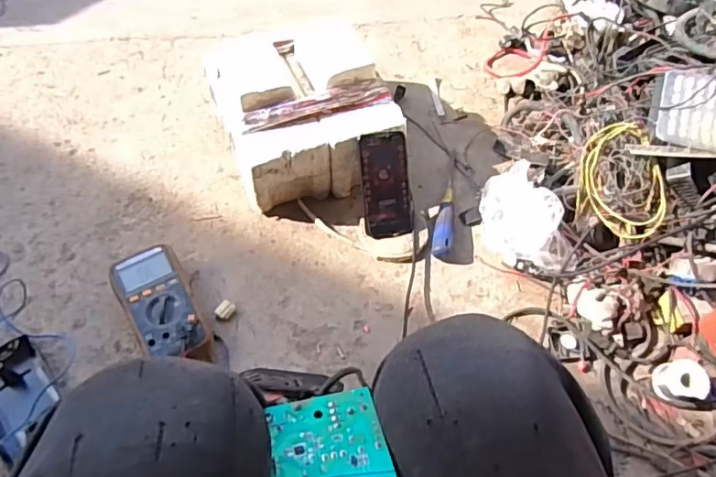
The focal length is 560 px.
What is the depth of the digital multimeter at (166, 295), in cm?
79.4
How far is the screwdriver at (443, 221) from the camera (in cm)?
94.8
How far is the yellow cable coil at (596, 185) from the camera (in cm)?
92.0
